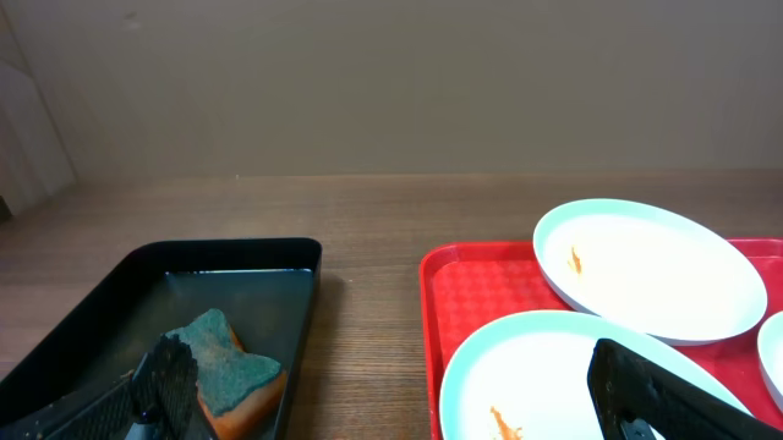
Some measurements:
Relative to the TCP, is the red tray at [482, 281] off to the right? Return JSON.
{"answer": true}
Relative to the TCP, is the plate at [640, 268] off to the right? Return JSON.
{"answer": true}
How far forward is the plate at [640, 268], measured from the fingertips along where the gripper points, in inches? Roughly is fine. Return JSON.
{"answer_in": 10}
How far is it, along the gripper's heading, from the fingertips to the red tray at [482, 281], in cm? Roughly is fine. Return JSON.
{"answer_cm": 24}
